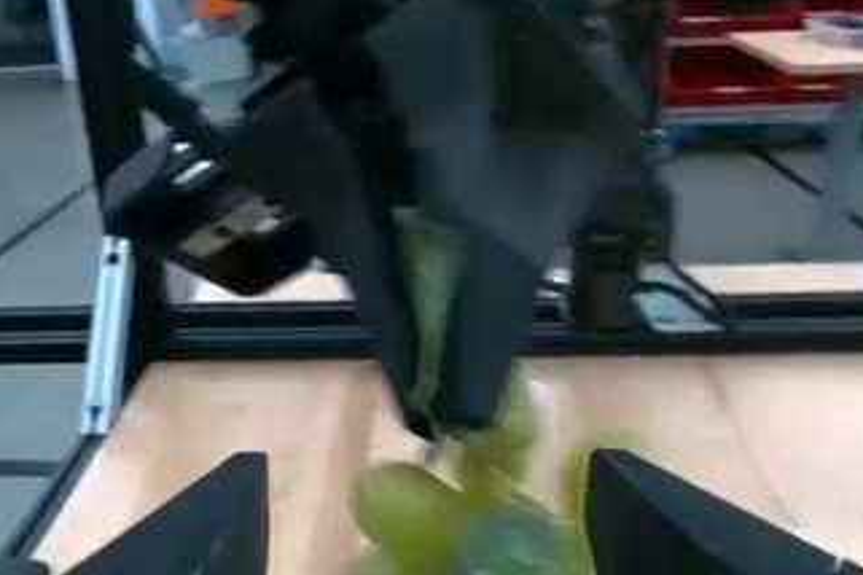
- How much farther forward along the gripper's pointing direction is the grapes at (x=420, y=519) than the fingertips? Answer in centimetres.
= 3.0
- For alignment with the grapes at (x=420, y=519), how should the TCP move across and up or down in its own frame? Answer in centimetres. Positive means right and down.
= 0.2, 2.5
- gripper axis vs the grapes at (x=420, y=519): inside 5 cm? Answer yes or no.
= yes
